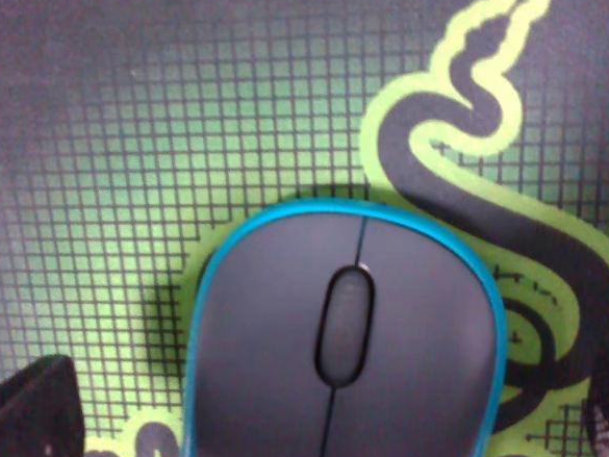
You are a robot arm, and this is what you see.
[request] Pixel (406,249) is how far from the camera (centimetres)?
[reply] I'd say 11.3 centimetres.
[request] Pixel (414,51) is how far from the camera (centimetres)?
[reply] I'd say 12.0 centimetres.
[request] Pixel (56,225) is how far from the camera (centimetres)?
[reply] I'd say 13.9 centimetres.
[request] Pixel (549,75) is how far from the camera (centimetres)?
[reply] I'd say 11.7 centimetres.
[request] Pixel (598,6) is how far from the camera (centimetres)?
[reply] I'd say 11.4 centimetres.
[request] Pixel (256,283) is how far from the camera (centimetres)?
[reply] I'd say 11.3 centimetres.
